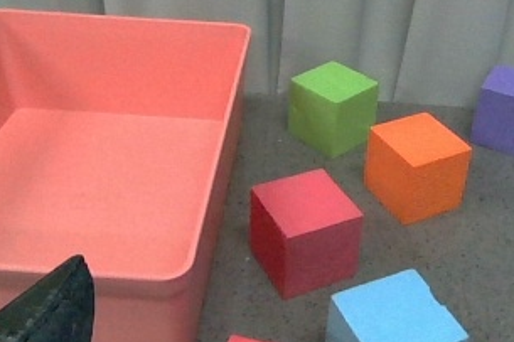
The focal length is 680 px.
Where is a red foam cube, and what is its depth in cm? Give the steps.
Position in the image: (307, 224)
Opposite edges: (291, 177), (322, 285)
Apparent span = √((322 - 291)² + (285 - 177)²) = 112 px
True span ≈ 8.0 cm
Depth = focal length · true span / apparent span = 680 · 8.0 / 112 = 48.6 cm
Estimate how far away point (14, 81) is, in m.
0.638
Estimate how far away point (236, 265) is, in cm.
49.6
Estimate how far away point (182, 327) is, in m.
0.377
